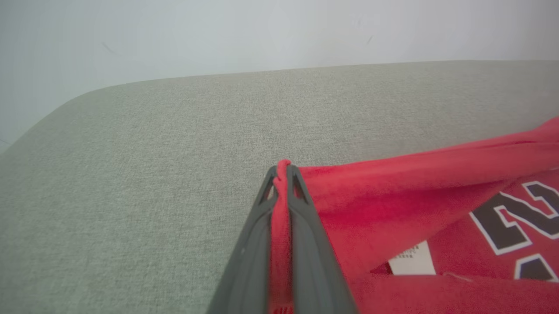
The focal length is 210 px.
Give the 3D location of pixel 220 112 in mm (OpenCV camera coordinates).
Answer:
(-68, -61, 238)

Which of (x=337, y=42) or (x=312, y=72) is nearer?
(x=312, y=72)

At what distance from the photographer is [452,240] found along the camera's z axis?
5.07 inches

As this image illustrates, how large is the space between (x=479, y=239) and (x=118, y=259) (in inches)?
9.06

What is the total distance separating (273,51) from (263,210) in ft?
1.632

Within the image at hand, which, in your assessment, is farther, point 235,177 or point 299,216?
point 235,177

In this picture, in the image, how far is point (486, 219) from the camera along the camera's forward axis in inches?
5.39

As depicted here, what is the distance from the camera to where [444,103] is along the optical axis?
233 millimetres

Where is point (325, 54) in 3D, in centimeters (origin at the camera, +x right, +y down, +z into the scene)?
(10.7, -26.8, 50.0)

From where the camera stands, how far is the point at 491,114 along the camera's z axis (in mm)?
217

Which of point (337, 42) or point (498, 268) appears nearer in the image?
point (498, 268)

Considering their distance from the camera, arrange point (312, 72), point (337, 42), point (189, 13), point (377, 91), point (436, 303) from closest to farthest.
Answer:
point (436, 303)
point (377, 91)
point (312, 72)
point (189, 13)
point (337, 42)

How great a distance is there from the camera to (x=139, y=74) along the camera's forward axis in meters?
0.492

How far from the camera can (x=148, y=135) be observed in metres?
0.214

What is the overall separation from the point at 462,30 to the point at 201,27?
61.1 cm

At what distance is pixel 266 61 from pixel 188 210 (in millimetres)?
452

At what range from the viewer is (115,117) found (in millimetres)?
249

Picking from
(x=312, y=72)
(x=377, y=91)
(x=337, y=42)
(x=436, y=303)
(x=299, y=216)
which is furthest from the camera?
(x=337, y=42)

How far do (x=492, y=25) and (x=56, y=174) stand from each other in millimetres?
857

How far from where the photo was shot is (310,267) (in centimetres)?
6.2

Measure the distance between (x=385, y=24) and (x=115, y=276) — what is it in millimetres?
623

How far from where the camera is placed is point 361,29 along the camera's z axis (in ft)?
1.545

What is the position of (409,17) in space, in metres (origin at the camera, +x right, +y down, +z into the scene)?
(0.293, -0.337, 0.461)
